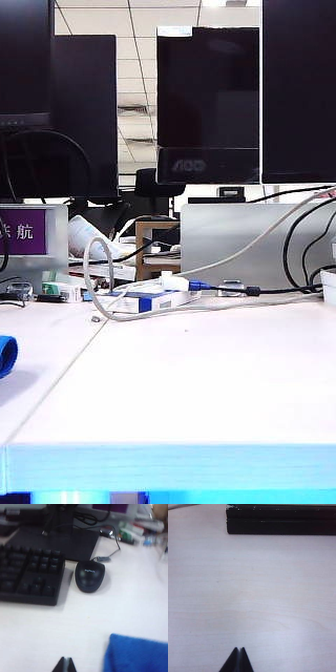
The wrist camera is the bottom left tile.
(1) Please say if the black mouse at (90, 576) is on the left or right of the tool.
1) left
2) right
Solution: 2
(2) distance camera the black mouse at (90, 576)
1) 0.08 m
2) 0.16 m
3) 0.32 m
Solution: 3
